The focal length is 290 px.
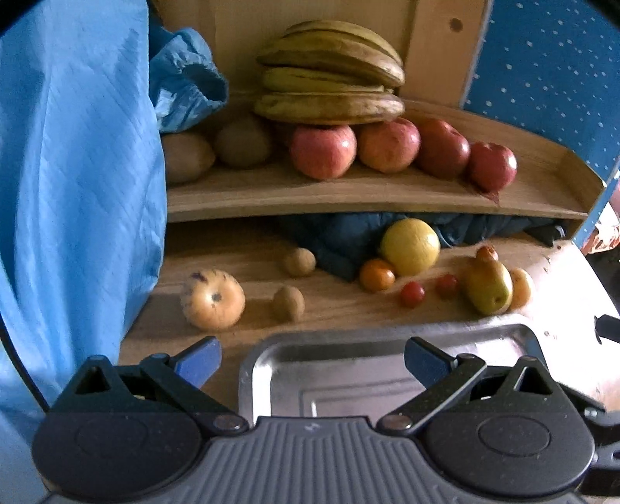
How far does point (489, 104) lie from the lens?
28.8cm

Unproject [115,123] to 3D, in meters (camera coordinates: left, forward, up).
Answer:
(0.139, 0.147, 0.103)

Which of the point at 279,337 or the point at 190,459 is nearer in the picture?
the point at 190,459

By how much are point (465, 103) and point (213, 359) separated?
1.327 feet

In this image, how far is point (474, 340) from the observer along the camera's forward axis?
239mm

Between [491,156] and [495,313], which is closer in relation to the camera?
[495,313]

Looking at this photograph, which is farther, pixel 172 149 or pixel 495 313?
pixel 495 313

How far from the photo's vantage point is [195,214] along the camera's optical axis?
23.2cm

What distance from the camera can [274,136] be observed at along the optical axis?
25.4 centimetres

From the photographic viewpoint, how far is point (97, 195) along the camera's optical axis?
14.9 cm

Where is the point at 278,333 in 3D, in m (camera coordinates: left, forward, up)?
(0.026, 0.218, -0.051)

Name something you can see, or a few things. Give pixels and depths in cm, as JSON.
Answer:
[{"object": "metal tray", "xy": [349, 341], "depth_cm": 22.1}, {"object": "pale bruised apple", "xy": [214, 299], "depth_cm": 20.8}]

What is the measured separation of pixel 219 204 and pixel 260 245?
0.243ft

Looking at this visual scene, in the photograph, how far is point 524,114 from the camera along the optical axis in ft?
0.98

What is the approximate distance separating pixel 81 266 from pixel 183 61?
173 mm

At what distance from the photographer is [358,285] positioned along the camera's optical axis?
0.28 metres

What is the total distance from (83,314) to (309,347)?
0.557ft

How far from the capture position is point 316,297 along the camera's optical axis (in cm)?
26.4
